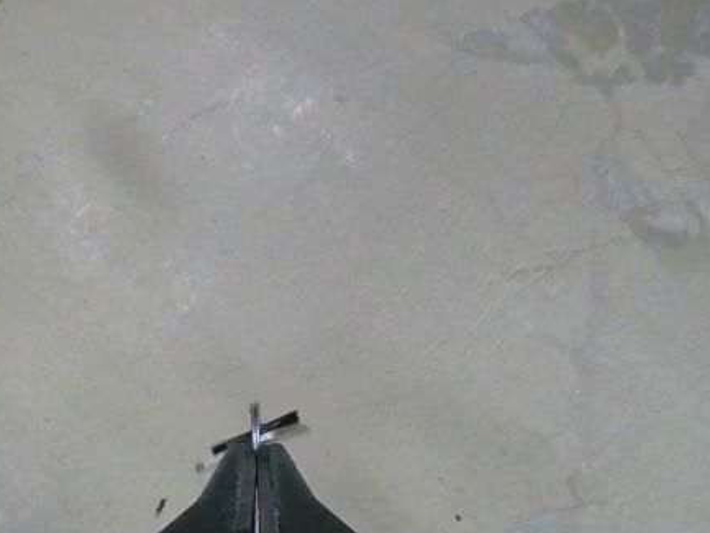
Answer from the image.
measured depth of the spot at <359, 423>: 266 mm.
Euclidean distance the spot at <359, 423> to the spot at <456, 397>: 37 mm.
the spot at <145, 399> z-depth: 263 mm.
